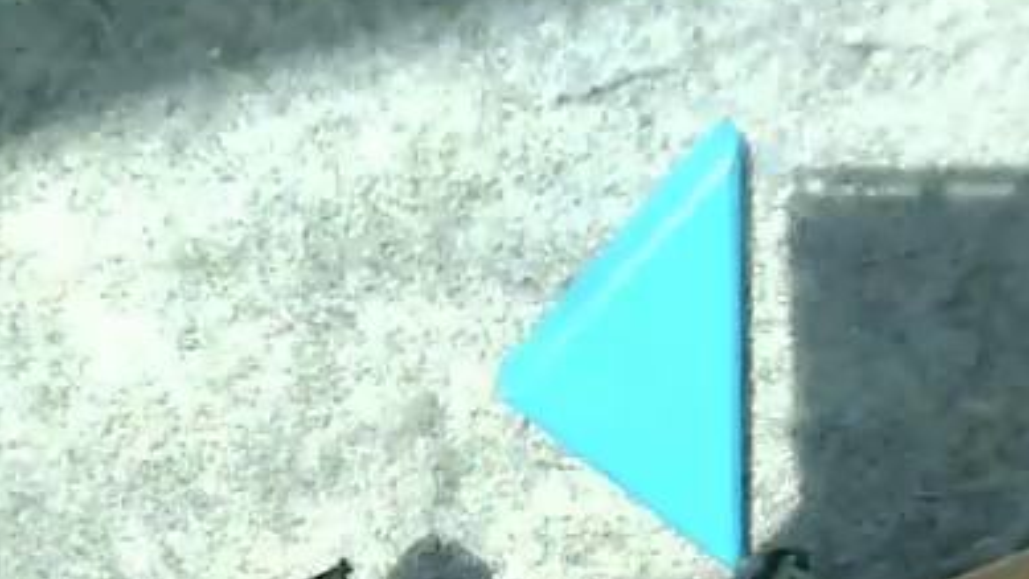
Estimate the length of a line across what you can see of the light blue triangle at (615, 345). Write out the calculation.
Real size ≈ 2.4 cm
Opposite edges: (519, 345), (749, 345)
Size in pixels = 749 - 519 = 230 px
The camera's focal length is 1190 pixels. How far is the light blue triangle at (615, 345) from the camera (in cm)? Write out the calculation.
Distance = focal length × real size / size in pixels = 1190 × 2.4 / 230 = 12.4 cm
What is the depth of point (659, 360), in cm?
12.4
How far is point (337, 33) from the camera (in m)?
0.116
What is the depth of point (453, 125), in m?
0.120
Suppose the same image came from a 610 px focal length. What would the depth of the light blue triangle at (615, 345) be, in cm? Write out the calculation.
Distance = focal length × real size / size in pixels = 610 × 2.4 / 230 = 6.4 cm
